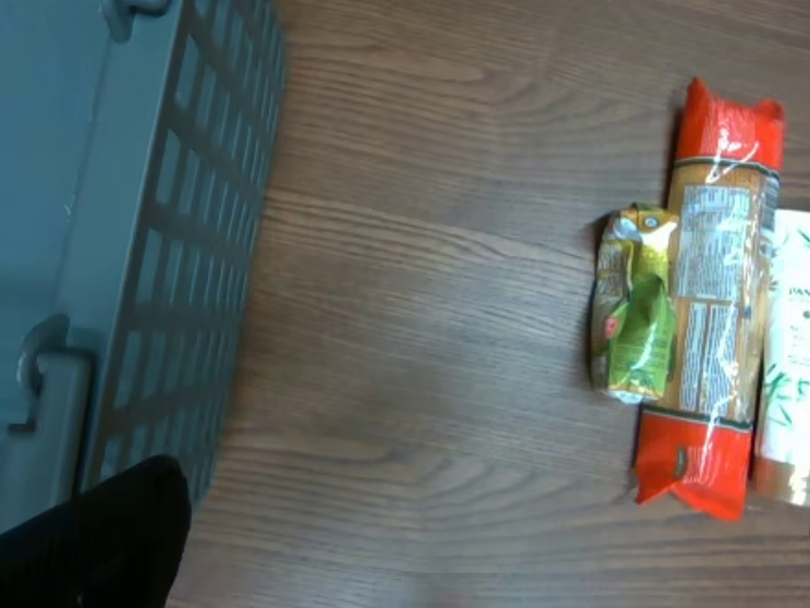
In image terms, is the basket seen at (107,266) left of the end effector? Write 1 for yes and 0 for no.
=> 1
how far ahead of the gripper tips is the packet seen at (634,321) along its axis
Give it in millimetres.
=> Around 268 millimetres to go.
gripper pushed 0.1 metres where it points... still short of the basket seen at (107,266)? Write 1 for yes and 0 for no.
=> 0
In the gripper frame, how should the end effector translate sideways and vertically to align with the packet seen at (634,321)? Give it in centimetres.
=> The sideways and vertical offset from the gripper's axis to the packet seen at (634,321) is 9.2 centimetres right and 12.6 centimetres down.
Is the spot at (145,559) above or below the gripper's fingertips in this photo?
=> In the photo, the spot at (145,559) is below the gripper's fingertips.
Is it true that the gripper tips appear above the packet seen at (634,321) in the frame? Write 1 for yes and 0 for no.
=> 0.
